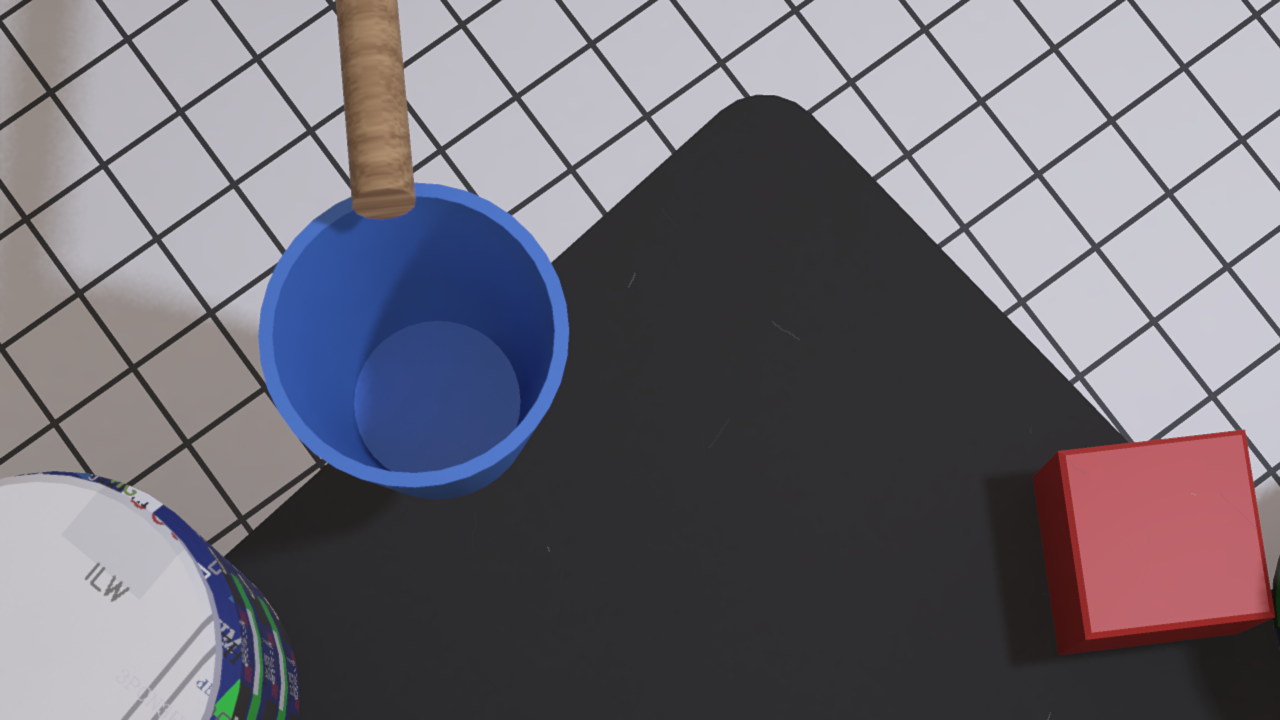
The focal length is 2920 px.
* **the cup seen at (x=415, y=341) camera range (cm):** 70.3
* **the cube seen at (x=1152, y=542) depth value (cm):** 72.0
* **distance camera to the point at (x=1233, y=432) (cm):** 72.6
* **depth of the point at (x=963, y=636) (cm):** 76.3
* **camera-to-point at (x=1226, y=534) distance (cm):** 72.1
